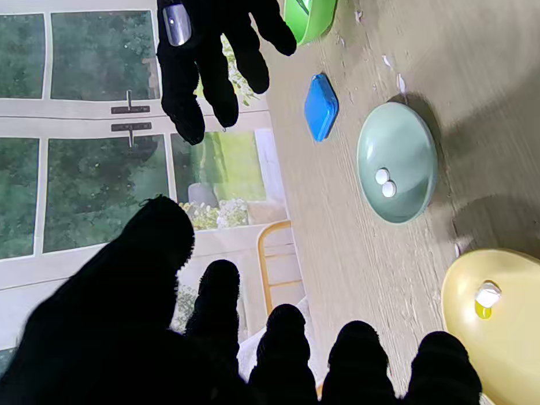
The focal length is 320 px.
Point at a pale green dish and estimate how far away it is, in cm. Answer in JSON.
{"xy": [395, 141], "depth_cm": 24.2}
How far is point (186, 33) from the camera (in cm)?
17.4
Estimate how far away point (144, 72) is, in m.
0.699
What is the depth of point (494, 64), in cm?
16.8
